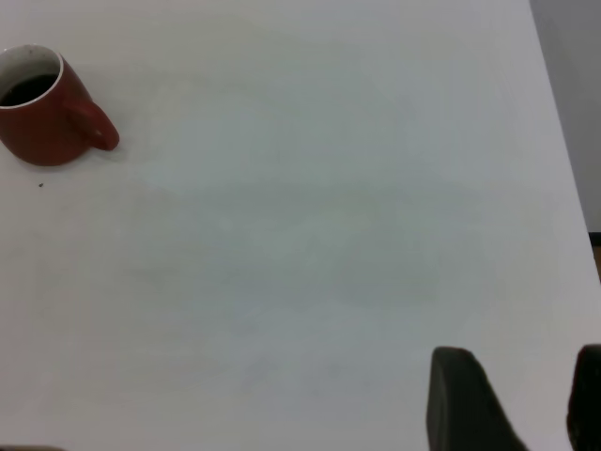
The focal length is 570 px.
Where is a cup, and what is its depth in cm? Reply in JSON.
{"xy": [51, 127], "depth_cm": 53.5}
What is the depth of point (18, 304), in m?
0.508
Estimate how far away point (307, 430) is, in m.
0.453
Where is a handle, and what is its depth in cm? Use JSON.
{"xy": [105, 140], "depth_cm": 56.0}
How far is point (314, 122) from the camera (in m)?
0.605
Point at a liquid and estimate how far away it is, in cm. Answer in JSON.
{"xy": [32, 88], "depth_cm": 55.6}
